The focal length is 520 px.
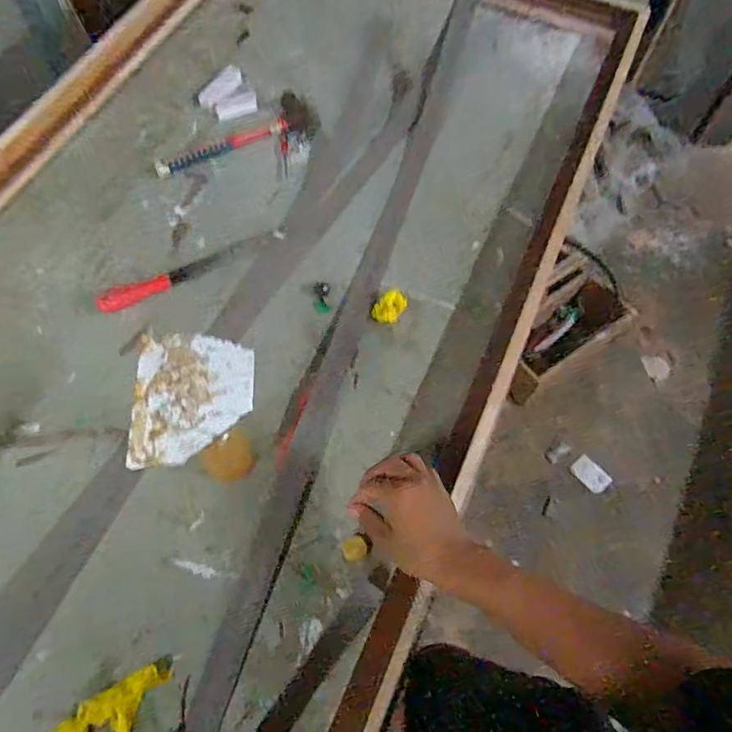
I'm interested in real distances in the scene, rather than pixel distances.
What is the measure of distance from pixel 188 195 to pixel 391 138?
35.3cm

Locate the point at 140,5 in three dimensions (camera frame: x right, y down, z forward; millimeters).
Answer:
(-447, -703, 1077)

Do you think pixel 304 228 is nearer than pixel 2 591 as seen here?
No

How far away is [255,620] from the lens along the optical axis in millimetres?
547

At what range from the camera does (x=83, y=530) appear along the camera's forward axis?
57.6cm

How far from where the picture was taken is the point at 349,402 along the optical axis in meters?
0.686

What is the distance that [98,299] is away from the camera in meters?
0.742

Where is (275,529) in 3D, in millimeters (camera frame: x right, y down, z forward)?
(-109, 198, 598)

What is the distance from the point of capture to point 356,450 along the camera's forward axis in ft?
2.128

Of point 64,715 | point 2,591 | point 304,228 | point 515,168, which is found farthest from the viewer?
point 515,168

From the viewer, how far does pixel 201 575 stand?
567 millimetres

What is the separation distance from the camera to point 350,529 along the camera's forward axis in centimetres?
59.9

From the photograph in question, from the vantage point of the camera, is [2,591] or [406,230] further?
[406,230]

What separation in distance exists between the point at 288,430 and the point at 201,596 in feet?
0.729

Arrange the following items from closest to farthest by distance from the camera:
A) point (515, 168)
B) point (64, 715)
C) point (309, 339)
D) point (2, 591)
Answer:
1. point (64, 715)
2. point (2, 591)
3. point (309, 339)
4. point (515, 168)

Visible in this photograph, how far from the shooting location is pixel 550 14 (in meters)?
1.068

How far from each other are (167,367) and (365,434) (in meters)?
0.274

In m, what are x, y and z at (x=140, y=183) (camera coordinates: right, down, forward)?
(-0.365, -0.290, 0.852)

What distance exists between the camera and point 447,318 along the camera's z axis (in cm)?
76.9

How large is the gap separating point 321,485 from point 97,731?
0.345 metres

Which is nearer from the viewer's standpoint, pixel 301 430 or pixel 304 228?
pixel 301 430

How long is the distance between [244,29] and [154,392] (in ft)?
2.973

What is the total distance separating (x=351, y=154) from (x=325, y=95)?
14.7 cm
